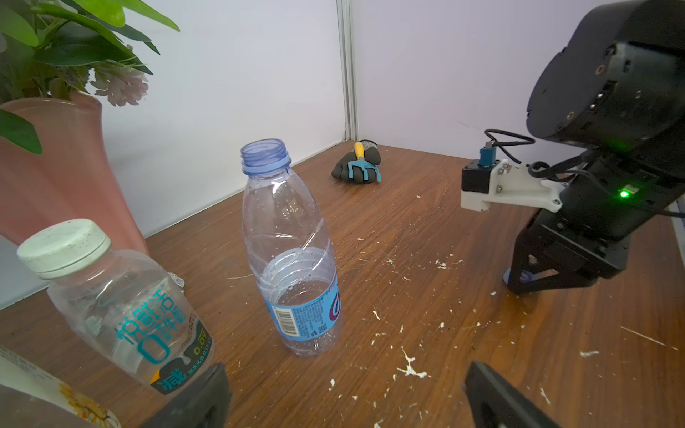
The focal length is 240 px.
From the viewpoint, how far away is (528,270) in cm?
28.0

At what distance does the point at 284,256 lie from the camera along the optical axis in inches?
6.90

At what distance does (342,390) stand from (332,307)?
71mm

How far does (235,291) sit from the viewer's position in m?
0.331

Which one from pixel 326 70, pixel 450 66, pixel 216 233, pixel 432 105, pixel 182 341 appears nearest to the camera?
pixel 182 341

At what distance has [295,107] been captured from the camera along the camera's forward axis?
2.118ft

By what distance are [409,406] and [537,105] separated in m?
0.242

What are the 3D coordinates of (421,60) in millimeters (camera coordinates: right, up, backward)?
(191, 395, -584)

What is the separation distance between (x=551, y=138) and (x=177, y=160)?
1.904ft

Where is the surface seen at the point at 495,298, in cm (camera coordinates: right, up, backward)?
(18.0, -7.2, -28.4)

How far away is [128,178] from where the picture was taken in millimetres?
439

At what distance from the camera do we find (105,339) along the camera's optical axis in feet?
0.567

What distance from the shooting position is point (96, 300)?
164mm

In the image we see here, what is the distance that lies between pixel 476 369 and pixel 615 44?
172 millimetres

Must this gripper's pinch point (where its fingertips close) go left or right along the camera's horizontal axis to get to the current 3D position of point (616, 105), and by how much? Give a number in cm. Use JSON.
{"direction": "right", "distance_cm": 14.9}

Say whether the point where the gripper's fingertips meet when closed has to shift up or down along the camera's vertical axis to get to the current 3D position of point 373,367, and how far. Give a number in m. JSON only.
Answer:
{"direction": "down", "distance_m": 0.073}

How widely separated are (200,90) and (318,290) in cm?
49.3

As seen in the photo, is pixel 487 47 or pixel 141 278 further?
pixel 487 47

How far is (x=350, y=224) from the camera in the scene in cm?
42.8

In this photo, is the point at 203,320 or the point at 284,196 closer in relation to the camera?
the point at 284,196

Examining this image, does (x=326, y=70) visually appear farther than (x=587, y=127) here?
Yes

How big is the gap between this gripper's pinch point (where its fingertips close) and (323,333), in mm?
139

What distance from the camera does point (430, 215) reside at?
1.407 ft

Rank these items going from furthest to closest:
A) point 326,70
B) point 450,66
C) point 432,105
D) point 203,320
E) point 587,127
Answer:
1. point 326,70
2. point 432,105
3. point 450,66
4. point 203,320
5. point 587,127

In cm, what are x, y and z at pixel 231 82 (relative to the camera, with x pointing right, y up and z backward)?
(-23.7, 30.1, -51.1)

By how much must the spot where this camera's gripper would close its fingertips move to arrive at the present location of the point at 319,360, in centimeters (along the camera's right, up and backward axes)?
(-2.4, -7.1, -15.2)

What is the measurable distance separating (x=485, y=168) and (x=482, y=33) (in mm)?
426
